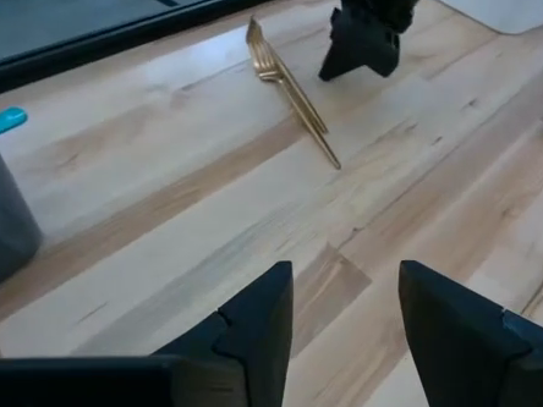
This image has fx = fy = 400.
Query: Would a camera move just long enough to touch the turquoise-handled utensil at 11,116 be too short to touch the gold fork at 264,64?
Result: Yes.
Query: If someone meant to list the gold fork at 264,64 and the turquoise-handled utensil at 11,116 from right to left but mistakenly went left to right, which would they name first, the gold fork at 264,64 or the turquoise-handled utensil at 11,116?
Result: The turquoise-handled utensil.
Query: Would the gold fork at 264,64 need a longer hook than the turquoise-handled utensil at 11,116 to pull it in to the camera?
Result: Yes.
Query: Along the camera's left-right direction, which way would the turquoise-handled utensil at 11,116 have to move to get farther from the gold fork at 264,64: left or right?
Result: Left.
